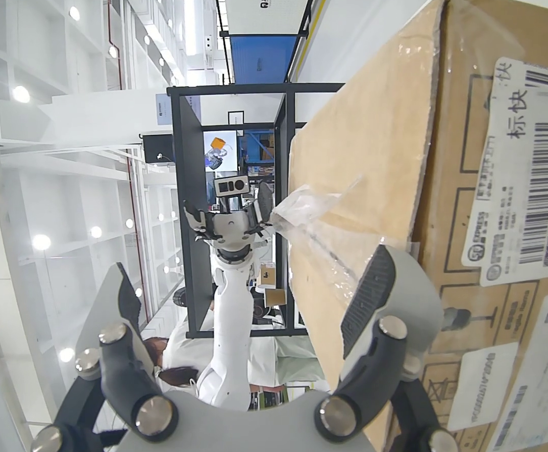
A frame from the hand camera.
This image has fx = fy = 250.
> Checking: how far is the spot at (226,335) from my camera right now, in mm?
505 millimetres
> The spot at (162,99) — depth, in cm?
318.2 centimetres
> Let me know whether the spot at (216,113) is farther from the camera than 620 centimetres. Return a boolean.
false
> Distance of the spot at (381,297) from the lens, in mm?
86 millimetres
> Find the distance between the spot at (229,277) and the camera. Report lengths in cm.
48.8 centimetres
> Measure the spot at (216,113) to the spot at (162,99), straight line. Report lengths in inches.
29.2 inches
